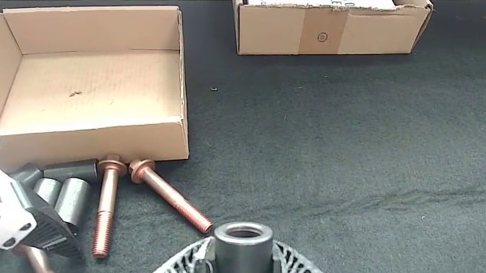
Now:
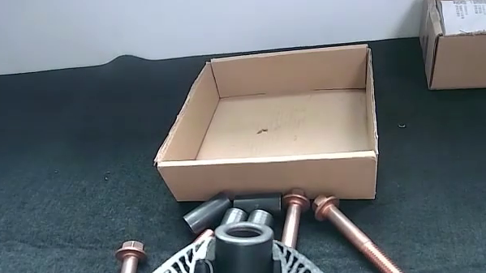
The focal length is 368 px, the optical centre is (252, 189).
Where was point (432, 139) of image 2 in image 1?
[238, 102]
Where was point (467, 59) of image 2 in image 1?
[264, 28]
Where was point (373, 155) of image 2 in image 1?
[179, 120]
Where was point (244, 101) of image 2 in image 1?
[53, 60]
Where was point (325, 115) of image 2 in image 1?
[143, 77]
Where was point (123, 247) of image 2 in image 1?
out of view
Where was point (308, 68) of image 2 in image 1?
[121, 26]
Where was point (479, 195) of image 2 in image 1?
[271, 150]
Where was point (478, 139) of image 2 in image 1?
[273, 101]
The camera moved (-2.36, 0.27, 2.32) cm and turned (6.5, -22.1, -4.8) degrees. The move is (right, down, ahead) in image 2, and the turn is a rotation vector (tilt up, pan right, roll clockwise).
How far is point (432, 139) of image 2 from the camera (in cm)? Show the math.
Same point in image 1: (238, 102)
Lens distortion: small
With the camera's turn undone = (238, 102) rotated by (-6.5, 22.1, 4.8) degrees = (390, 147)
Parallax in x = 390 - 432 = -42 px
Pixels from centre = 390 - 252 = 138 px
Depth = (focal length * move right - pixels from centre * move ahead) / parallax = (368 * (-2.36) - 138 * 2.32) / (-42) = (-868.48 - 320.16) / (-42) = -1188.64 / (-42) = 28.3 cm
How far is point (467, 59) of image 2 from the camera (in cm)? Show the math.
Same point in image 1: (264, 28)
Lens distortion: small
With the camera's turn undone = (264, 28) rotated by (-6.5, 22.1, 4.8) degrees = (425, 71)
Parallax in x = 425 - 467 = -42 px
Pixels from centre = 425 - 252 = 173 px
Depth = (focal length * move right - pixels from centre * move ahead) / parallax = (368 * (-2.36) - 173 * 2.32) / (-42) = (-868.48 - 401.36) / (-42) = -1269.84 / (-42) = 30.2 cm
